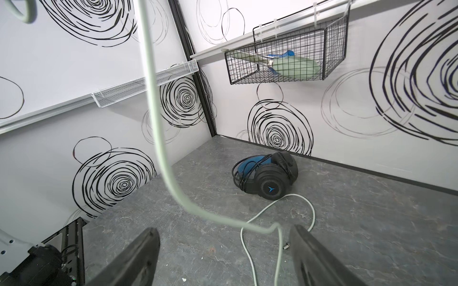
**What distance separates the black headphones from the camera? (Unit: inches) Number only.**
17.5

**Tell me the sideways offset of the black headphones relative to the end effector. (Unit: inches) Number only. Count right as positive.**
5.7

